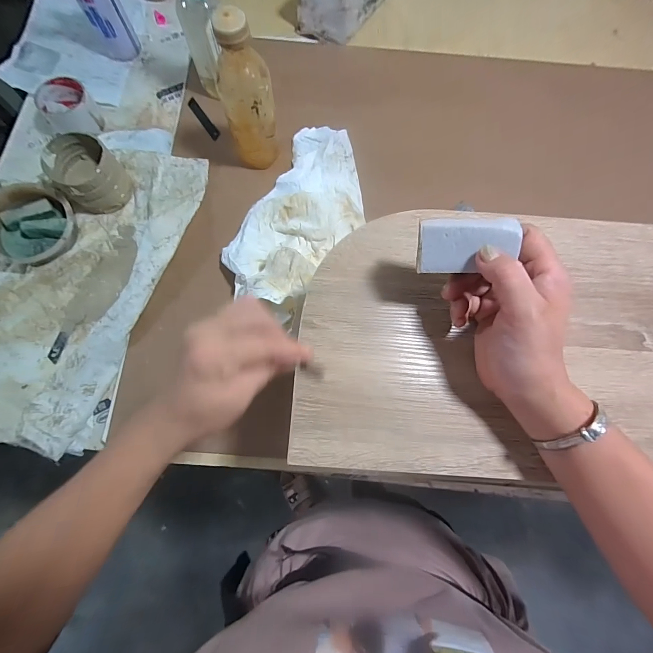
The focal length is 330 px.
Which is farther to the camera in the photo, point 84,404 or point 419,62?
point 419,62

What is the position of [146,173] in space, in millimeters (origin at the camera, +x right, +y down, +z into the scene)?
(-299, -253, 551)

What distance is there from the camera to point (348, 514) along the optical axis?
40.4 cm

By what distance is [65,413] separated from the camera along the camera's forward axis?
45.3cm

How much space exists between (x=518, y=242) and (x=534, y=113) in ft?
1.890

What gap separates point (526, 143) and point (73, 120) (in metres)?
0.806

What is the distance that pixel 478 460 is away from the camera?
0.854ft

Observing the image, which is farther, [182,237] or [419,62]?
[419,62]

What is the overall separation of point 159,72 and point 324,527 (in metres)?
0.815

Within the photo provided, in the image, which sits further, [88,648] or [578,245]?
[88,648]

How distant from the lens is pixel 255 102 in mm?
432

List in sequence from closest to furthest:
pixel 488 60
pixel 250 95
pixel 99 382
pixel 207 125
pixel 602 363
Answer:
pixel 602 363
pixel 250 95
pixel 99 382
pixel 207 125
pixel 488 60

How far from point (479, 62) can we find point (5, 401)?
97.8 cm

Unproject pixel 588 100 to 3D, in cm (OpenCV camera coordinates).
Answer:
(43.9, -37.8, 55.7)

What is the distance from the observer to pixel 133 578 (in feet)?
3.748

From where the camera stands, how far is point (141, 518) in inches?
45.54

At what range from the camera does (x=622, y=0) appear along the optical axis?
70.5 centimetres

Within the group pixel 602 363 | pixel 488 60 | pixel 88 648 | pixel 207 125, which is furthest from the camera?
pixel 88 648

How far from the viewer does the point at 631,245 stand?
0.312 meters

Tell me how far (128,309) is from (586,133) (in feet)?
2.594

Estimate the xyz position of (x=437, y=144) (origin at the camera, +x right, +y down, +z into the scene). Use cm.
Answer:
(24.1, -39.8, 72.6)

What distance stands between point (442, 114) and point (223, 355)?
2.427 ft

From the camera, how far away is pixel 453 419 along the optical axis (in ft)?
0.879
